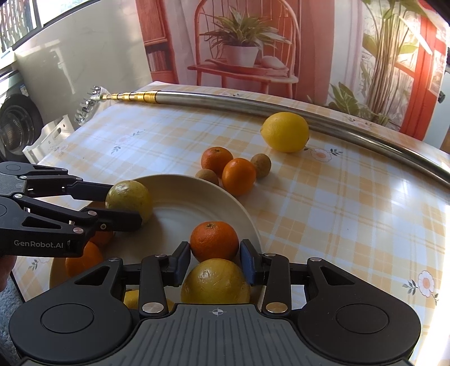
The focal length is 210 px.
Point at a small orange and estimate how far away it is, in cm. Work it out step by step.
Location: (214, 158)
Opposite edges: (209, 169), (223, 147)
Size in the image = √((223 - 209)² + (169 - 147)²) = 26 px
Actual size ≈ 3.0 cm
Depth = focal length · actual size / size in the image = 210 · 3.0 / 26 = 24.2 cm
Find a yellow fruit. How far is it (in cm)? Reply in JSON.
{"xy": [285, 131], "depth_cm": 23.6}
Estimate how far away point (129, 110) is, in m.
0.423
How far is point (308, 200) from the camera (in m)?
0.211
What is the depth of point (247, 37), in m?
0.567
